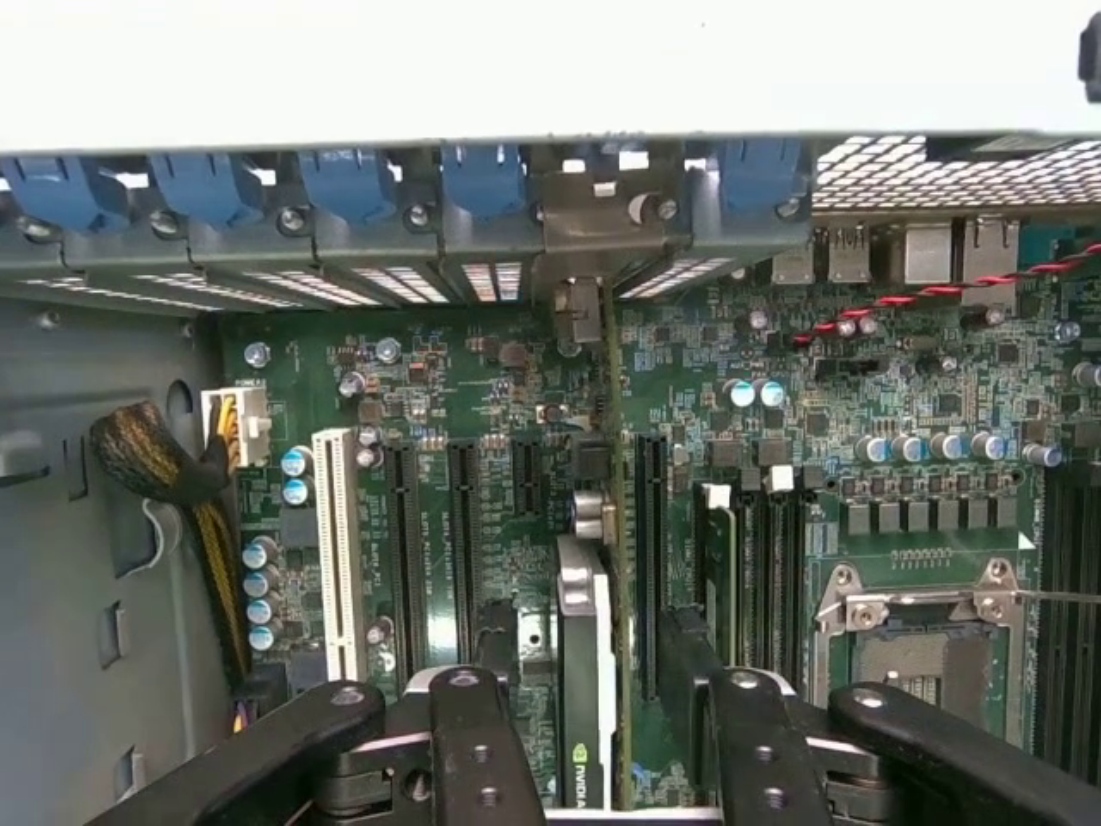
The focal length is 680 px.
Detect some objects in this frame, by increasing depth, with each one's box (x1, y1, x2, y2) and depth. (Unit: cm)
1. blue plastic latch: [0, 157, 129, 232], 9.6 cm
2. blue plastic latch: [150, 153, 263, 229], 9.7 cm
3. blue plastic latch: [298, 148, 396, 224], 9.7 cm
4. blue plastic latch: [442, 145, 526, 219], 9.9 cm
5. blue plastic latch: [717, 138, 809, 212], 10.0 cm
6. white power connector: [201, 387, 272, 466], 20.4 cm
7. white expansion slot: [311, 428, 366, 680], 21.2 cm
8. silver cylindrical capacitor: [280, 446, 313, 478], 21.4 cm
9. silver cylindrical capacitor: [243, 535, 279, 570], 21.7 cm
10. silver cylindrical capacitor: [243, 564, 280, 599], 21.7 cm
11. silver cylindrical capacitor: [246, 592, 282, 625], 21.8 cm
12. black expansion slot: [384, 442, 427, 692], 21.9 cm
13. black expansion slot: [447, 439, 483, 663], 21.9 cm
14. black expansion slot: [635, 434, 669, 700], 21.9 cm
15. silver cylindrical capacitor: [970, 432, 1006, 461], 22.4 cm
16. silver cylindrical capacitor: [891, 434, 922, 463], 22.4 cm
17. silver cylindrical capacitor: [853, 435, 889, 463], 22.4 cm
18. silver cylindrical capacitor: [929, 434, 963, 461], 22.5 cm
19. silver cylindrical capacitor: [1022, 442, 1063, 468], 22.9 cm
20. silver cylindrical capacitor: [1072, 361, 1101, 389], 23.0 cm

